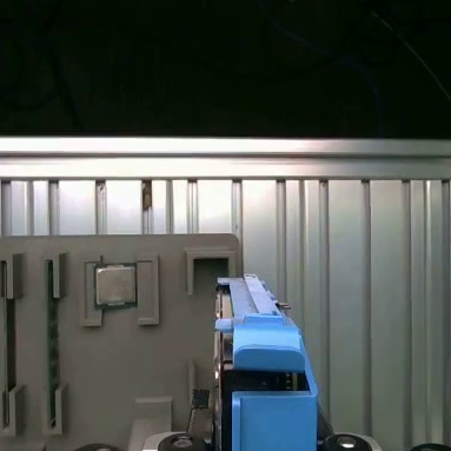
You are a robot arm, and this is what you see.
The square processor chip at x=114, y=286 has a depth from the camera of thirty-nine centimetres.
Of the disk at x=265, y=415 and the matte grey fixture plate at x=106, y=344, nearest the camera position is the disk.
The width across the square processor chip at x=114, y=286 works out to three centimetres.
